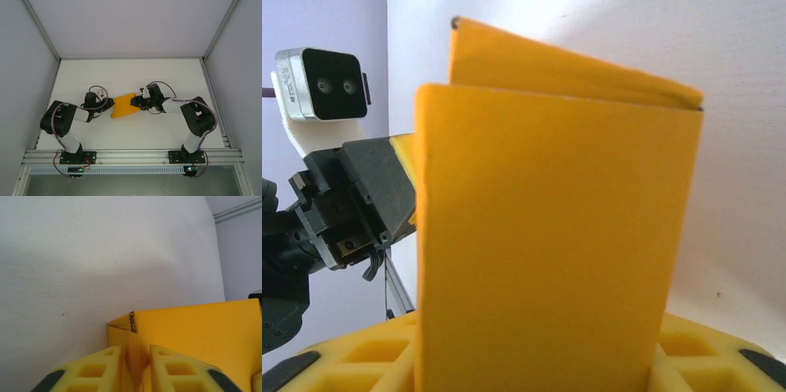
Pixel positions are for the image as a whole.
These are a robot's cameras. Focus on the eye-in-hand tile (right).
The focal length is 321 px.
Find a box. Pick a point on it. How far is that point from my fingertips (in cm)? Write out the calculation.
Where the fingertips would meet: pixel (529, 316), depth ~ 9.4 cm
Box: pixel (548, 229), depth ~ 5.2 cm
Forward = object depth - fingertip depth = 5.2 - 9.4 = -4.2 cm
Right of the fingertips ~ 0.3 cm
Down from the fingertips ~ -3.0 cm
Total distance = sqrt(forward**2 + right**2 + down**2) = sqrt((-4.2)**2 + 0.3**2 + (-3.0)**2) = 5.2 cm
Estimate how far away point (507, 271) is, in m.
0.053
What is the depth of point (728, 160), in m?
0.106
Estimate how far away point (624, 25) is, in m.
0.137
